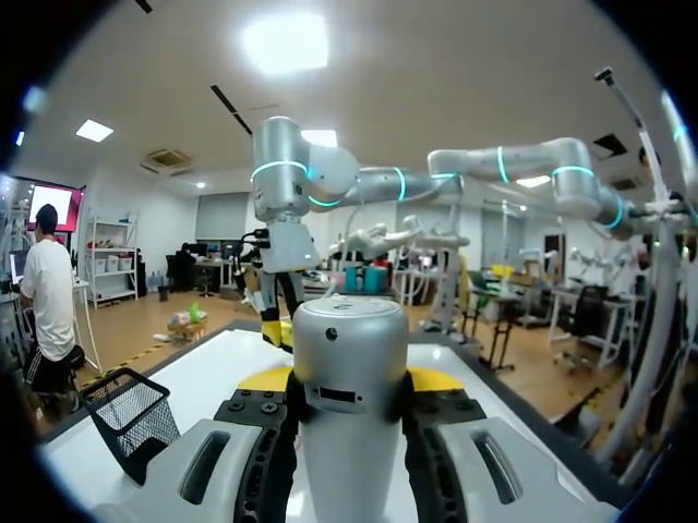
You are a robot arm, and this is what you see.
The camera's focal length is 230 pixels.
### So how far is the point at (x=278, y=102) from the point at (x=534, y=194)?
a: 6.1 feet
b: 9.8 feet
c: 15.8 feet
c: 15.8 feet

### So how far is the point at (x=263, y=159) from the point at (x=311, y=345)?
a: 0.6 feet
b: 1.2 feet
b: 1.2 feet

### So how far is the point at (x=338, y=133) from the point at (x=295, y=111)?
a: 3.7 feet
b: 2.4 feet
b: 2.4 feet

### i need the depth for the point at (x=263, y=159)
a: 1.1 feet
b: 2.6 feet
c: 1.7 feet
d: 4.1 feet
a: 1.1 feet

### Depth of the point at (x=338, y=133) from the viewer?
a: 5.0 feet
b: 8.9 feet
b: 8.9 feet

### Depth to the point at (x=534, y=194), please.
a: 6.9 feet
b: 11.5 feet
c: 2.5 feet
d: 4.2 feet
b: 11.5 feet

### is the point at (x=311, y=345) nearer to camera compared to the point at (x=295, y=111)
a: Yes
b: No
a: Yes

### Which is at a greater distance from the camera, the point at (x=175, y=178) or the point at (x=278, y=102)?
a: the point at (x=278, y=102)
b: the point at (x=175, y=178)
b: the point at (x=175, y=178)

